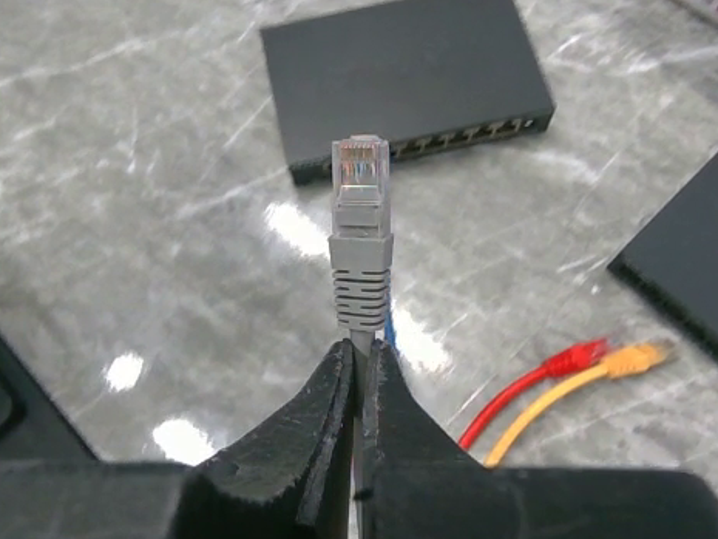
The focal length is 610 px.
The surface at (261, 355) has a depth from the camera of 336 mm.
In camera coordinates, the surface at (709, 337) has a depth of 301 mm.
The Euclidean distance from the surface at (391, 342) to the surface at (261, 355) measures 72 mm.
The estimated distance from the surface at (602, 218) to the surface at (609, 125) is 63 mm.
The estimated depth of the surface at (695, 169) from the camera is 355 mm.
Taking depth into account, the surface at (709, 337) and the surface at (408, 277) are 160 mm apart.
